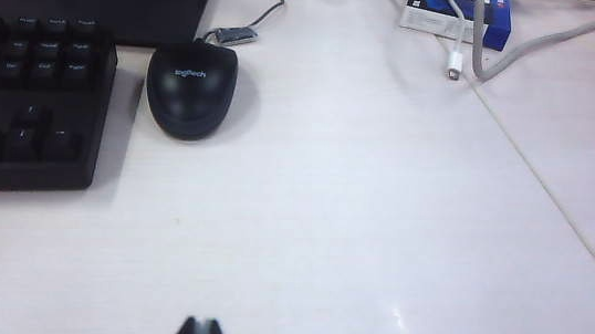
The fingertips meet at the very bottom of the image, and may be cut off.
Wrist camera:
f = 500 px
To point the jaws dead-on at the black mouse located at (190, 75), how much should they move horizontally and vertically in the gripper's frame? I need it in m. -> 0.032 metres left, 0.052 metres down
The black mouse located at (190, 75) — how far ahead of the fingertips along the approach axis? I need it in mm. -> 237 millimetres
